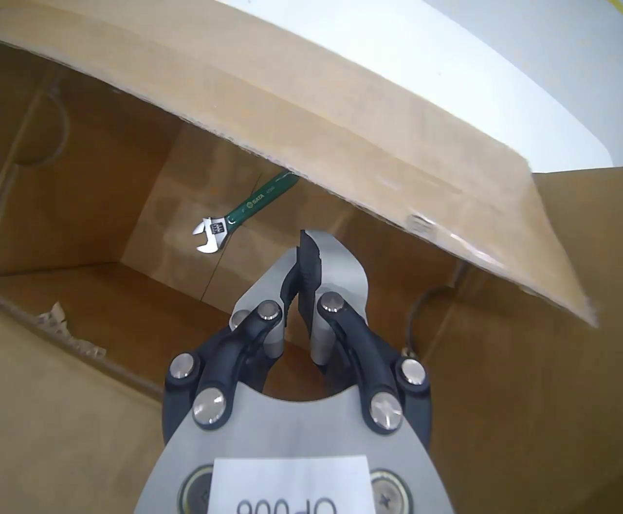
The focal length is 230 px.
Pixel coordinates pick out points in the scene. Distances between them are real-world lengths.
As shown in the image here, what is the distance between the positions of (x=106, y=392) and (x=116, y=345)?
4.1cm

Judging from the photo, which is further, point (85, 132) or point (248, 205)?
point (248, 205)

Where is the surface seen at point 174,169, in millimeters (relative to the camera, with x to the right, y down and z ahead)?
(-161, -98, 287)

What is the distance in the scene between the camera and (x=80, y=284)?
8.04 inches

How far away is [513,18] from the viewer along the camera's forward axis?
0.972 ft

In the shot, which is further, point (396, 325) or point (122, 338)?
point (396, 325)

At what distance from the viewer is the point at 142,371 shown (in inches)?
6.18

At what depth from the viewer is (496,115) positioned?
0.955 ft

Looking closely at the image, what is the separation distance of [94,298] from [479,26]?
574 millimetres

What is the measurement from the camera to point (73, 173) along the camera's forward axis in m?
0.18

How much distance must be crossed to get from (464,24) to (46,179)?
509 millimetres

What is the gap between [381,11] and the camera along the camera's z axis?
0.28 m

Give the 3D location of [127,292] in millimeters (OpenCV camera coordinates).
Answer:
(-182, 46, 237)

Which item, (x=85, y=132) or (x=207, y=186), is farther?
(x=207, y=186)

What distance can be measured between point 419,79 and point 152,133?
0.33 meters

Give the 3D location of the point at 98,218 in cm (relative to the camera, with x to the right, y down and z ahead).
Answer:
(-20.5, -2.9, 22.6)

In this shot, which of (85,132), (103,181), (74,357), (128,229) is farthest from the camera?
(128,229)

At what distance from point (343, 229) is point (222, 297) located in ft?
0.58

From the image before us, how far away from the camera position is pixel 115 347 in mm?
163

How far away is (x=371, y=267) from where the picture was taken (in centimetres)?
29.9

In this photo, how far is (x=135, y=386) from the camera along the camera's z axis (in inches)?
5.59

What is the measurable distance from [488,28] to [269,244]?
438 millimetres

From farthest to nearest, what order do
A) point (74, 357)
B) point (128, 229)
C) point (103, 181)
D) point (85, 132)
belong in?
1. point (128, 229)
2. point (103, 181)
3. point (85, 132)
4. point (74, 357)
